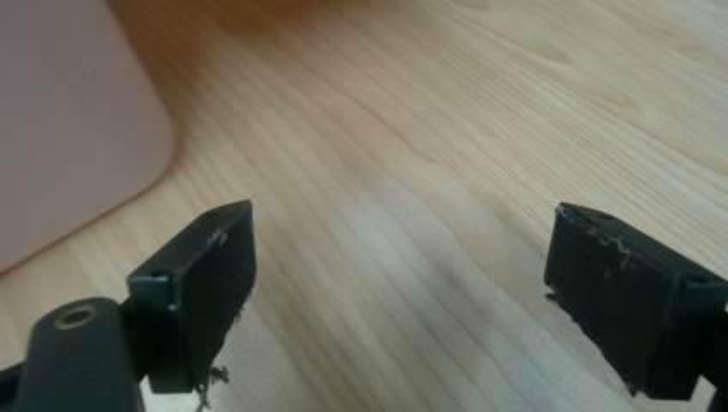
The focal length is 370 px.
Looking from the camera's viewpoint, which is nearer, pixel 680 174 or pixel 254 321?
pixel 254 321

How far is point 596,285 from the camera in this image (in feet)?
0.259

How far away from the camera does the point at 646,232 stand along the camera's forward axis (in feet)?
0.459

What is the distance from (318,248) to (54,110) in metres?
0.083

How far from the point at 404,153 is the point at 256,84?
0.230 ft

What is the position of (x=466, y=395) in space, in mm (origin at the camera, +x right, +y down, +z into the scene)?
(30, 56, 110)

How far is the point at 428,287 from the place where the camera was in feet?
0.408

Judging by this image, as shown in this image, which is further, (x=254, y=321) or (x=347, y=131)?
(x=347, y=131)

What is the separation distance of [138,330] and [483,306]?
0.099 metres

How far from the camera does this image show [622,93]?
0.566 ft

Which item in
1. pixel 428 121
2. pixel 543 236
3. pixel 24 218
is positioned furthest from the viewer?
pixel 428 121

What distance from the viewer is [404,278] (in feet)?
0.410

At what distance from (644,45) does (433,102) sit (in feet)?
0.401

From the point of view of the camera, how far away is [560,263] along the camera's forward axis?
9.0 cm

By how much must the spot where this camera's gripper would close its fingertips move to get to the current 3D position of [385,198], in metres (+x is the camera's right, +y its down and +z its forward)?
(-0.001, -0.009, 0.026)

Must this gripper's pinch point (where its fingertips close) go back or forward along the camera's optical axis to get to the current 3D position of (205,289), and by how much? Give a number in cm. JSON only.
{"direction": "back", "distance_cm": 4.2}

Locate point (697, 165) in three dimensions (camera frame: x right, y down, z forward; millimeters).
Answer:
(141, -17, 156)

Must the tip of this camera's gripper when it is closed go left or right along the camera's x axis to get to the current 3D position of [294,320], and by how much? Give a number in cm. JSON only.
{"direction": "left", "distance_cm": 3.0}

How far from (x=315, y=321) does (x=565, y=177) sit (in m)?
0.112

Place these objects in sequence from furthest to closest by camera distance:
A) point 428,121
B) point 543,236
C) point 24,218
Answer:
point 428,121, point 543,236, point 24,218

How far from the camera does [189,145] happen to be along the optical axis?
5.64 inches

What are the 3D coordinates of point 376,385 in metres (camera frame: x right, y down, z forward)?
(0.004, 0.053, 0.110)

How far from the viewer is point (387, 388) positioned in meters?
0.110

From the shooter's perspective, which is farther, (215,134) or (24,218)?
(215,134)

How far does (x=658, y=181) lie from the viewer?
0.151 m

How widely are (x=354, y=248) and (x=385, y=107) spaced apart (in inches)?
2.56

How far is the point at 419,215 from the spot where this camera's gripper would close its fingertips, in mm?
27
